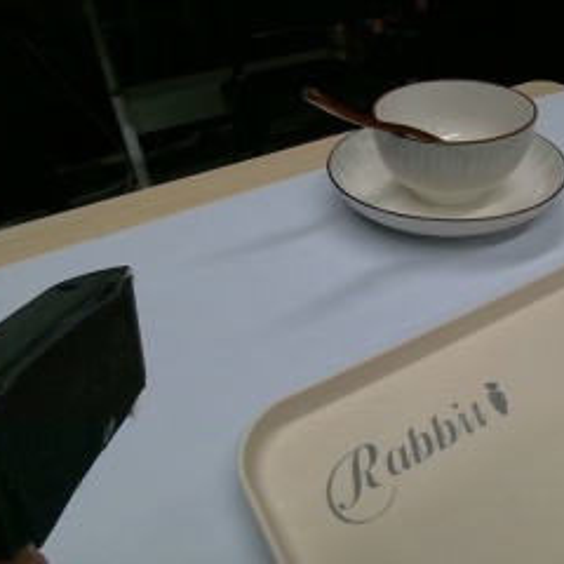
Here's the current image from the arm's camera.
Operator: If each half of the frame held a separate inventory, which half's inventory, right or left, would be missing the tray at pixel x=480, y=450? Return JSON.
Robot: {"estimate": "left"}
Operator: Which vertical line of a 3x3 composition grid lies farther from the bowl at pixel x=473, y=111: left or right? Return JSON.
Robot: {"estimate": "left"}
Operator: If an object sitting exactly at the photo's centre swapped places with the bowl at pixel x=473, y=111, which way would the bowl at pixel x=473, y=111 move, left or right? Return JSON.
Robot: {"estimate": "left"}
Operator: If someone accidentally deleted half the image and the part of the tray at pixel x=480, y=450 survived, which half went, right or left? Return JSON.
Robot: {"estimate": "left"}
